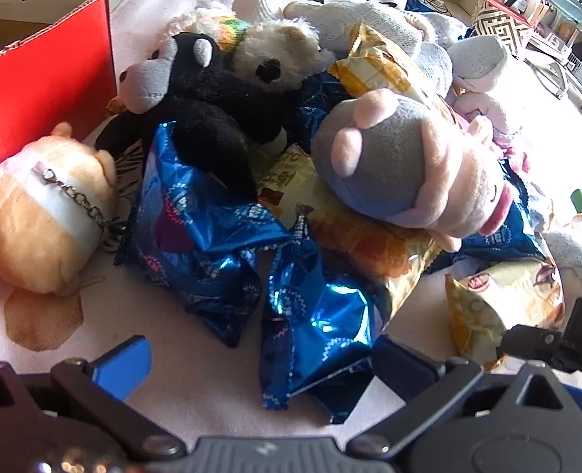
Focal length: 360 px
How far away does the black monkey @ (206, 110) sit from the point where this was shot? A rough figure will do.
roughly 175 millimeters
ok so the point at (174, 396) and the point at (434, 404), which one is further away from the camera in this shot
the point at (174, 396)
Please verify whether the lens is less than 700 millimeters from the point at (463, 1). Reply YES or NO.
NO
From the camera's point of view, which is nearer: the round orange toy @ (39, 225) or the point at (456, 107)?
the round orange toy @ (39, 225)
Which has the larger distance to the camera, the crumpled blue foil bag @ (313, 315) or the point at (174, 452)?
the crumpled blue foil bag @ (313, 315)
